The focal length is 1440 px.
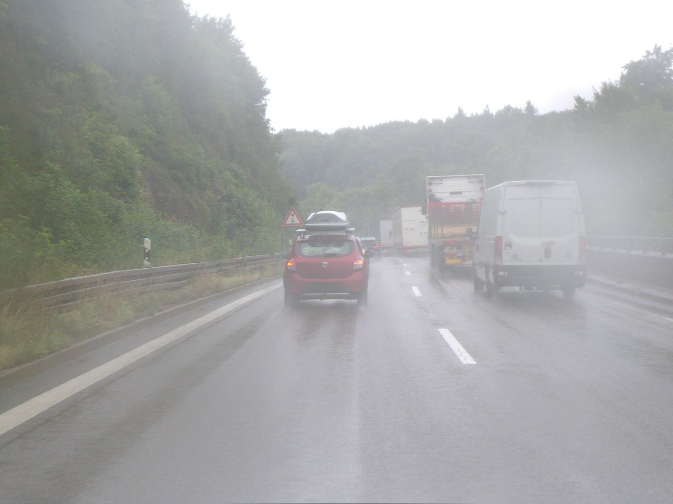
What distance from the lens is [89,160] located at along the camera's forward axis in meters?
45.8

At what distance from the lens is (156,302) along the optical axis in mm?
27115

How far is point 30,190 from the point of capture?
3317cm

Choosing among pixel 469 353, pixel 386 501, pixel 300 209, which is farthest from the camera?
pixel 300 209

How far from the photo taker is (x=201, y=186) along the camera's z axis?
75.6 metres

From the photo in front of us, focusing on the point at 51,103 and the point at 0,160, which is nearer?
the point at 0,160

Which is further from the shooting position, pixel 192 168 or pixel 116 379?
pixel 192 168

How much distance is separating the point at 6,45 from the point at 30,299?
2657cm

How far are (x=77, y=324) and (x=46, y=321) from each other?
1692 millimetres

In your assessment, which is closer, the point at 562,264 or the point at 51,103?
the point at 562,264

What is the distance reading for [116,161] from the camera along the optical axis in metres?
54.5

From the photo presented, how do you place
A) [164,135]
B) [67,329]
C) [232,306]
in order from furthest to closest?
1. [164,135]
2. [232,306]
3. [67,329]

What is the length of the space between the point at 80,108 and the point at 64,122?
25.3 inches

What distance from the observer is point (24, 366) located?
1492 centimetres

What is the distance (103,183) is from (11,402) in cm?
3356

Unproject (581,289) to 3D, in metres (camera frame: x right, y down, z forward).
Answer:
(5.04, 0.77, 29.65)

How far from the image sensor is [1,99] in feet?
114

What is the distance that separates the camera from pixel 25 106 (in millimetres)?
41591

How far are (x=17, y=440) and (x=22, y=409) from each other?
207 cm

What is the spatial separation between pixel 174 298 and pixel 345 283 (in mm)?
3762

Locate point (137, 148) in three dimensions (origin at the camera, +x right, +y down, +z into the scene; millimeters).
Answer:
(-8080, -4181, 58470)

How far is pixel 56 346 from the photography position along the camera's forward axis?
16303 millimetres

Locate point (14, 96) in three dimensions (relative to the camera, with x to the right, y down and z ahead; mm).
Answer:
(-9240, -4423, 41342)
